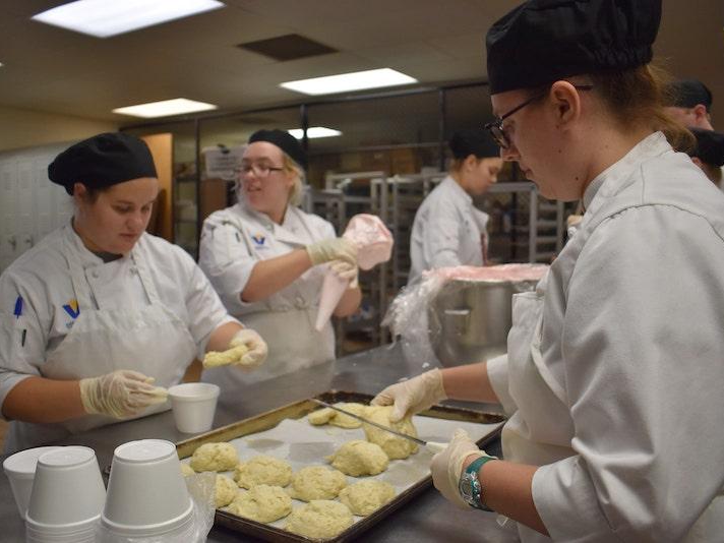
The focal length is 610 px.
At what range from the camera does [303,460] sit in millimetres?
1483

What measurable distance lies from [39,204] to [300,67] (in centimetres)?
356

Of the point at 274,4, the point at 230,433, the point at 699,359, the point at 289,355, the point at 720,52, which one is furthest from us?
the point at 720,52

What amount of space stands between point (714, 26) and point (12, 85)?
4.71 m

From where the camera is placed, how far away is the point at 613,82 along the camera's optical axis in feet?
2.82

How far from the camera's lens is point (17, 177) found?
8.13 feet

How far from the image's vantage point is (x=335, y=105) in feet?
22.0

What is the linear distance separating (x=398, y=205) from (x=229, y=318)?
12.1 ft

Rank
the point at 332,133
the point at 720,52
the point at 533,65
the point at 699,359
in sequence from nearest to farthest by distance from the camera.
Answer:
the point at 699,359 → the point at 533,65 → the point at 720,52 → the point at 332,133

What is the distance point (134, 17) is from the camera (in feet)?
13.6

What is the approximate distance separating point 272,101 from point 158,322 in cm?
508

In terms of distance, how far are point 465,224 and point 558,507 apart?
10.5 feet

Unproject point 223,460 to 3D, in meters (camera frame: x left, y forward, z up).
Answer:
(0.31, 1.35, -0.42)

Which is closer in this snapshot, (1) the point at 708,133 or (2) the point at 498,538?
(2) the point at 498,538

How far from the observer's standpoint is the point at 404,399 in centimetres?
151

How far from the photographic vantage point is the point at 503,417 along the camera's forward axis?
1.61 meters

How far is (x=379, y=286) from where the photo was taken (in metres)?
5.96

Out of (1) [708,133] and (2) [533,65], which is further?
(1) [708,133]

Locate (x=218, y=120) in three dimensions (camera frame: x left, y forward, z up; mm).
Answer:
(1847, 7832, 1938)

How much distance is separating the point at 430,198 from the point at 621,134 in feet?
9.84

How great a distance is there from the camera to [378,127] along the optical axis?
277 inches

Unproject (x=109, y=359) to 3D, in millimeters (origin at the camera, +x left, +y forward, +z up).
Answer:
(733, 1768, -255)

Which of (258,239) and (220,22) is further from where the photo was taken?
(220,22)
